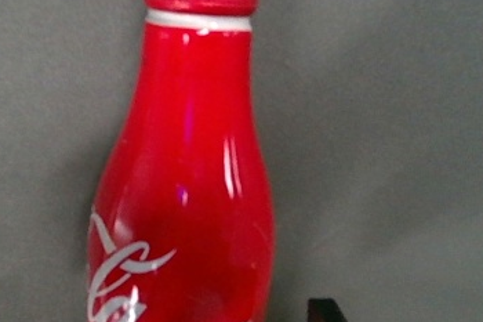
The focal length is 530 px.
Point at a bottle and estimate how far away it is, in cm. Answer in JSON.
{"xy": [180, 242], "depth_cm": 12.0}
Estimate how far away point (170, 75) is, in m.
0.124
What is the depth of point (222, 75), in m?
0.125
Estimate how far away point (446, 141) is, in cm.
16.7
